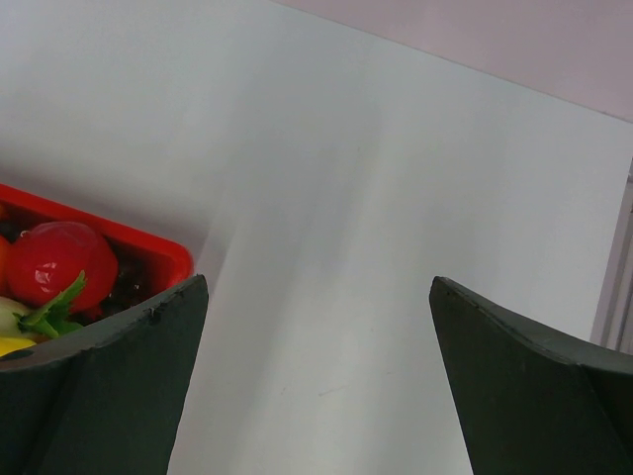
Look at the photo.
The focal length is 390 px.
### Give the along-axis distance from the fingertip plane to the red fruit seen at x=59, y=261. Give it in centimetres. No need to be exact.
9 cm.

### how far left-right is the red fruit seen at x=59, y=261 relative to the hand
Give it in centimetres. No need to be exact.
20 cm left.

